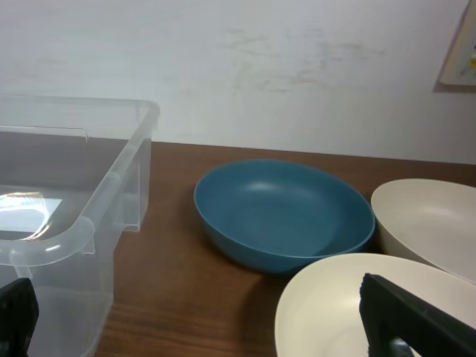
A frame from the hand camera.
how far ahead of the gripper tips is the blue bowl at (287, 217) along its axis
(Unit: millimetres)
=> 286
how far ahead of the gripper tips is the container at (13, 174) along its axis
(Unit: millimetres)
=> 343
Compared with the jaws, is the blue bowl at (287, 217) on the left or the right?
=> right
Estimate the left/right move needed to align the gripper with the container at (13, 174). (Unit: millimetres) Use signs: + is left.
=> 255
